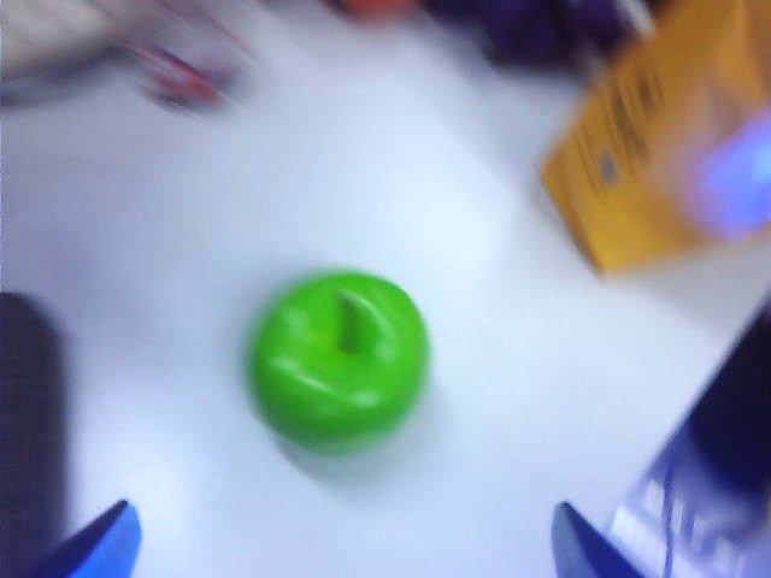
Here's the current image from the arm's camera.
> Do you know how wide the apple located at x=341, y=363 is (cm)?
About 7.6 centimeters.
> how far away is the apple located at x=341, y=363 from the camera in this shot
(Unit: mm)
About 212 millimeters.
